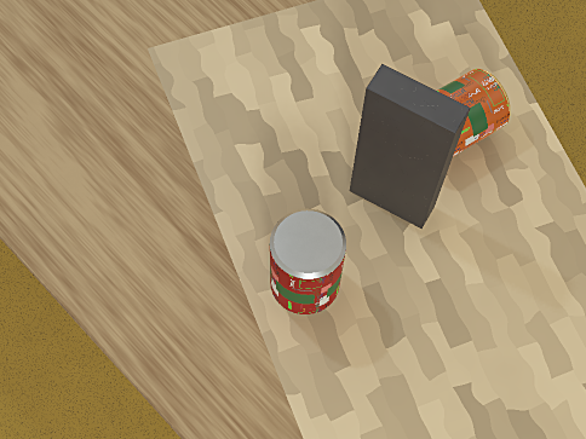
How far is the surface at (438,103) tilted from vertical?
Approximately 90 deg.
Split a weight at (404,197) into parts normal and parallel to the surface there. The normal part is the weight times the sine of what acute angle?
Approximately 0 deg.
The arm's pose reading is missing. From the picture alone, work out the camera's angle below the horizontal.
Approximately 64 deg.
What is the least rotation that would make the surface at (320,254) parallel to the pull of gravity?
Approximately 90 deg.
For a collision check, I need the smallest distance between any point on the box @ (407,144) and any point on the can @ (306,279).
Approximately 8.5 centimeters.
